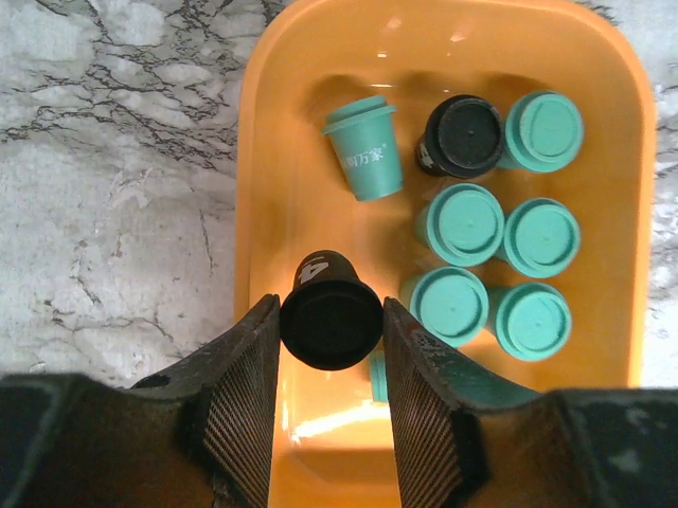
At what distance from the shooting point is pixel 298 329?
13.8 centimetres

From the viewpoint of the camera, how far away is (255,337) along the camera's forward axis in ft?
0.338

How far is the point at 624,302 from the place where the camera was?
0.169 m

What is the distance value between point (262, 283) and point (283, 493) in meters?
0.109

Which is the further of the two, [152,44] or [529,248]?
[152,44]

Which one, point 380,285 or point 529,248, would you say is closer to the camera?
point 529,248

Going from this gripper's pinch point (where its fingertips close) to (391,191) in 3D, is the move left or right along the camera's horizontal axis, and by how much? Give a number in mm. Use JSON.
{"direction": "right", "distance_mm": 31}

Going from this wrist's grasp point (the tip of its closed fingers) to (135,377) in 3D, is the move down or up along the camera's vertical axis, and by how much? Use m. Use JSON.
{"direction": "down", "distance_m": 0.044}

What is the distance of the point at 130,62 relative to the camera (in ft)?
0.664

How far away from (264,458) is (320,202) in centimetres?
13.1

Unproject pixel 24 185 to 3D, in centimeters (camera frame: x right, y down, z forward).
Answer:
(-15.3, -3.4, 20.0)

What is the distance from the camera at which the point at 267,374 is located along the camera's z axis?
111 mm

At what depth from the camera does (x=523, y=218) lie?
0.181 m

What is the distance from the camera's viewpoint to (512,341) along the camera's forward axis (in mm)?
184

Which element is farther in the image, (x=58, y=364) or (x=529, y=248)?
(x=58, y=364)

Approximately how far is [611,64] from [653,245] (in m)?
0.126

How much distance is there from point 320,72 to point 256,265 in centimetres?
9.4

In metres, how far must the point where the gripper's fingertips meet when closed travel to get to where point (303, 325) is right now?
0.014

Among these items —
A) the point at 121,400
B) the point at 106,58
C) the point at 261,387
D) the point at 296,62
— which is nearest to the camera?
the point at 121,400

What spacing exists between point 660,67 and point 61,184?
0.329 m

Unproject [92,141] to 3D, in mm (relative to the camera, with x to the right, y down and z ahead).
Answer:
(-121, -56, 202)

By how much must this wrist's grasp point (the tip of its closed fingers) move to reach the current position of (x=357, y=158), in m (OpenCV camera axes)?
(0.015, -0.062, 0.037)

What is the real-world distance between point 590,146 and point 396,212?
0.306ft

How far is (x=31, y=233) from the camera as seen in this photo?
0.201 meters

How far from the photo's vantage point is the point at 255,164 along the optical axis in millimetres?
158

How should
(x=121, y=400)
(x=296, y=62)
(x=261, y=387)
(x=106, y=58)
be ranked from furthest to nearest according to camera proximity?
(x=106, y=58), (x=296, y=62), (x=261, y=387), (x=121, y=400)

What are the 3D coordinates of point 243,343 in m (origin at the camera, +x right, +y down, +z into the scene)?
(-0.023, 0.021, 0.099)
